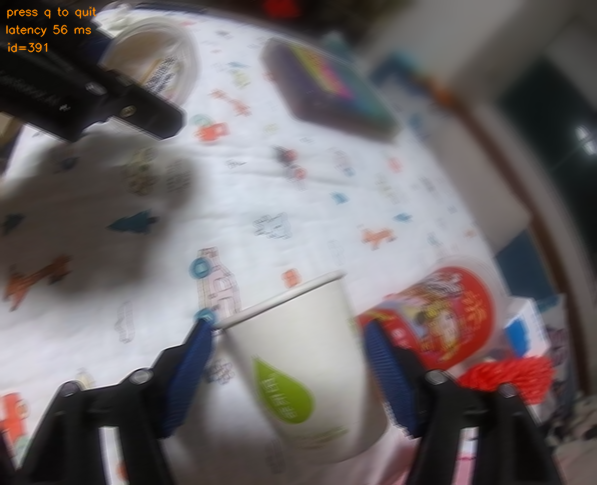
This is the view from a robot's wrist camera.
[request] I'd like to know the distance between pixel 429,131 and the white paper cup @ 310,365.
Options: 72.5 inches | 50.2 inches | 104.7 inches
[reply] 50.2 inches
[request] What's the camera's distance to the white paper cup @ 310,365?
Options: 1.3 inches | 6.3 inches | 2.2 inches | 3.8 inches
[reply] 3.8 inches
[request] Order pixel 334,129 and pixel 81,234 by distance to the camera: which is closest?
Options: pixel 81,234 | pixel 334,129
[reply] pixel 81,234
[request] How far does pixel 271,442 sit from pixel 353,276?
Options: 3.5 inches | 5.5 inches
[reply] 5.5 inches
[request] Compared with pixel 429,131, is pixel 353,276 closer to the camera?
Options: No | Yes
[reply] Yes
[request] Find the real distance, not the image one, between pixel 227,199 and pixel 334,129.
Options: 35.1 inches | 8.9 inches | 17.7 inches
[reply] 8.9 inches
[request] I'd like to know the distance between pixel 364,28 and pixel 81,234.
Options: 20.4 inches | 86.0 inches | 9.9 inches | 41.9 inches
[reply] 86.0 inches
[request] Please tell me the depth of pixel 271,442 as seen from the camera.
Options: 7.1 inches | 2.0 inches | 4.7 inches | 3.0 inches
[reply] 4.7 inches
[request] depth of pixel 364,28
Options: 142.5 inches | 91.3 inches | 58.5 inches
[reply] 58.5 inches
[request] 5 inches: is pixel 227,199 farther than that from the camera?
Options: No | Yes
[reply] Yes
